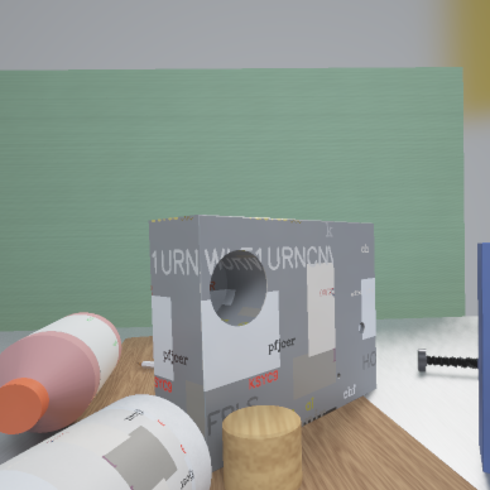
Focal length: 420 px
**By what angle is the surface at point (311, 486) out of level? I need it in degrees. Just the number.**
0

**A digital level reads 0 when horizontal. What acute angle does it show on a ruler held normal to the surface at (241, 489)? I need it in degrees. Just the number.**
0

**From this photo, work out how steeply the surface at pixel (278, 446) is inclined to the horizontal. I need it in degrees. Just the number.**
90

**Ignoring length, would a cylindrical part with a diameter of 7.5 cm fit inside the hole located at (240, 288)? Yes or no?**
no

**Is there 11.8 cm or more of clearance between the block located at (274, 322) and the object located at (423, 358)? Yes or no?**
no

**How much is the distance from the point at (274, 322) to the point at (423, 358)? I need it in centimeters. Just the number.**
20.2

